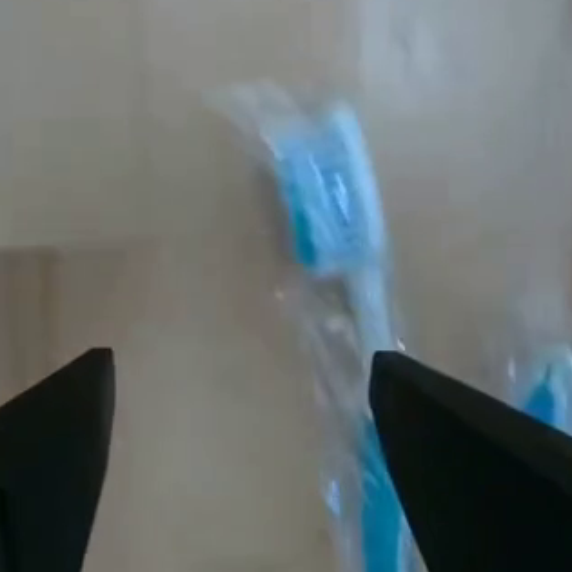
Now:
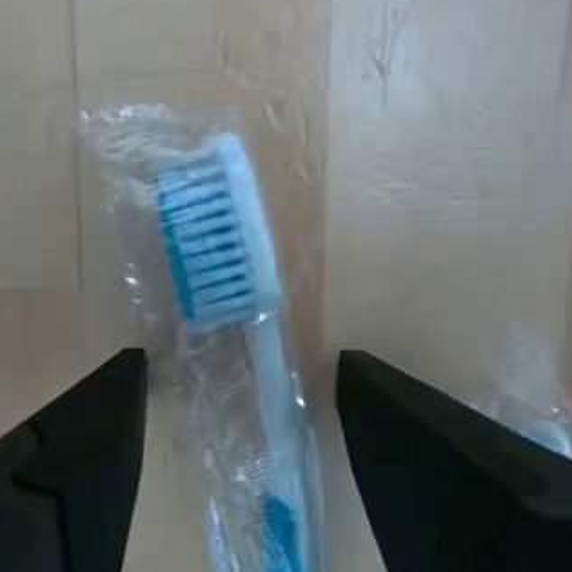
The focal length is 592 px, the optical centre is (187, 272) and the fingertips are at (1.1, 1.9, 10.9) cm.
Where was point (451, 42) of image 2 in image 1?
[462, 26]
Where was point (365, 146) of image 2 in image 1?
[396, 117]
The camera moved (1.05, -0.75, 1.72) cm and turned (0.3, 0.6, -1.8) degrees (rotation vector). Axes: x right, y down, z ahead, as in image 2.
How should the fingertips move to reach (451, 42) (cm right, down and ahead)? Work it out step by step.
In image 1: (462, 26)
Lens distortion: small, but the shift is too small to rely on once the turn is undone
Estimated depth ≈ 9.7 cm
Right of the camera = (x - centre x) · depth / focal length = (451 - 187) · 9.7 / 592 = 4.3 cm
Down from the camera = (y - centre y) · depth / focal length = (42 - 272) · 9.7 / 592 = -3.8 cm
Offset = (right, down, depth) - fingertips = (4.3, -3.8, 9.7) - (1.1, 1.9, 10.9) = (3.2, -5.7, -1.2) cm
Between the fingers? no
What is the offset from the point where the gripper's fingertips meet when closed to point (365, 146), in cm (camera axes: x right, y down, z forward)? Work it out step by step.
In image 1: (396, 117)
Lens distortion: small
Corrected for the turn = (396, 117) rotated by (-0.3, -0.6, 1.8) degrees = (393, 127)
Disparity in x = 393 - 365 = 28 px
Pixels from centre = 393 - 187 = 206 px
Depth = (focal length · move right - pixels from centre · move ahead) / disparity = (592 · 1.05 - 206 · 1.72) / 28 = (621.6 - 354.32) / 28 = 267.28 / 28 = 9.5 cm
Right of the camera = (x - centre x) · depth / focal length = (365 - 187) · 9.5 / 592 = 2.9 cm
Down from the camera = (y - centre y) · depth / focal length = (146 - 272) · 9.5 / 592 = -2.0 cm
Offset = (right, down, depth) - fingertips = (2.9, -2.0, 9.5) - (1.1, 1.9, 10.9) = (1.8, -3.9, -1.4) cm
Between the fingers? no
